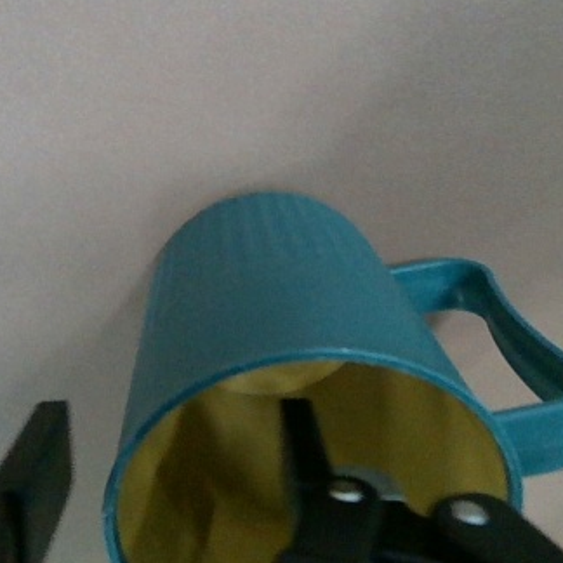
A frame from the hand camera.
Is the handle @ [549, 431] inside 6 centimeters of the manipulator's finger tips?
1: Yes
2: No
2: No
